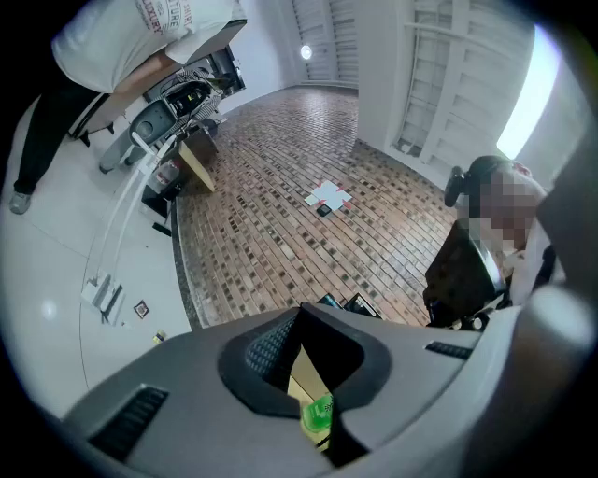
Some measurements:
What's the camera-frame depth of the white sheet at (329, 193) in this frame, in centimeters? 114.3
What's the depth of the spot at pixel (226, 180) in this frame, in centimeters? 153.5
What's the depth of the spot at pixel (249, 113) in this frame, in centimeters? 291.9
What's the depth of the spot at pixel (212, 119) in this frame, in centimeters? 235.7
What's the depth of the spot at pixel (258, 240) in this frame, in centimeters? 106.9
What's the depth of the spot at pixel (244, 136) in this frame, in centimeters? 210.7
